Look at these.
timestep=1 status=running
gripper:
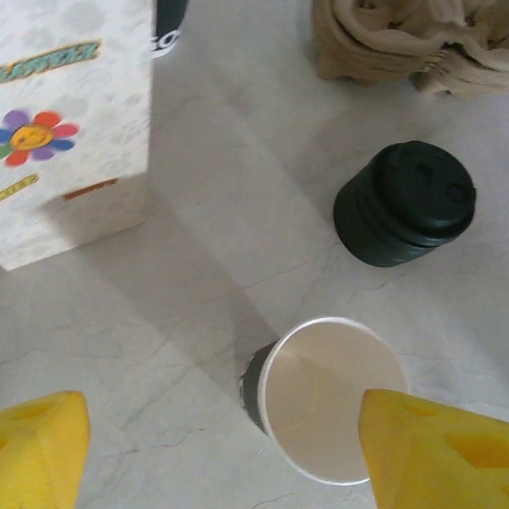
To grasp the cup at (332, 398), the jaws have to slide right.
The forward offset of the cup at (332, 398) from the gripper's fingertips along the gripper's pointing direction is 16.0 centimeters.
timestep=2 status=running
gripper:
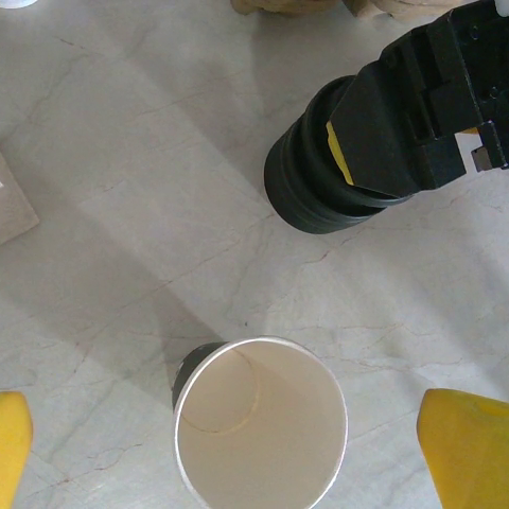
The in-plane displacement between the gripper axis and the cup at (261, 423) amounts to 2.8 centimeters to the right and 15.3 centimeters down.
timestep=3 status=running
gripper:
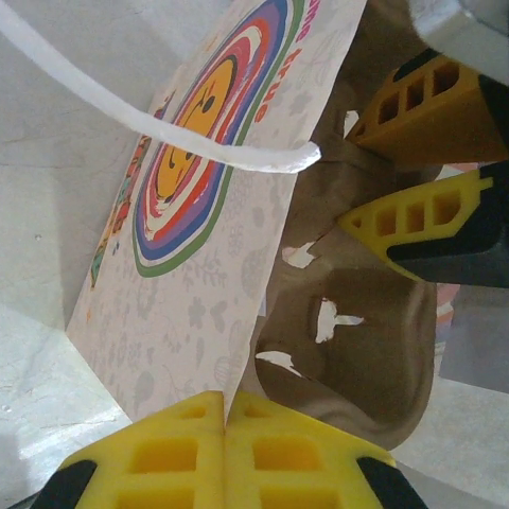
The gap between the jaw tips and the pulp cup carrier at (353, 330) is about 11.7 centimeters.
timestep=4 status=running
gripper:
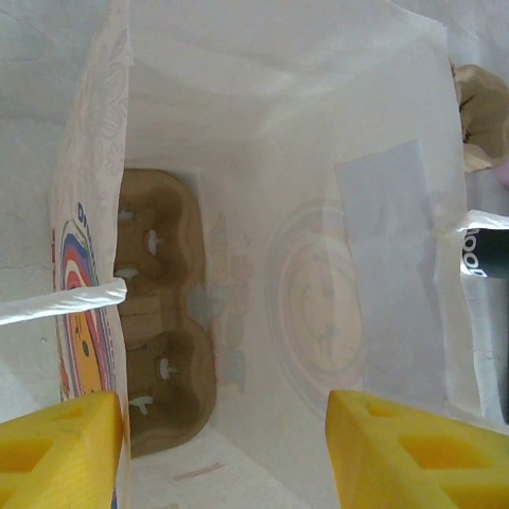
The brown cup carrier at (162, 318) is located 24.5 centimeters from the end effector's fingertips.
